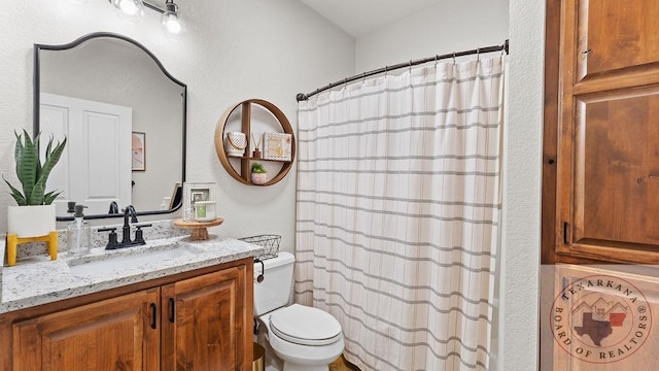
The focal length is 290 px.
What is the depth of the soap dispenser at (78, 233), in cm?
131.9
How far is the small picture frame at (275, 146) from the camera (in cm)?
210.0
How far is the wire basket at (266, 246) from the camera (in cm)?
208.4
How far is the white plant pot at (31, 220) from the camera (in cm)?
111.0
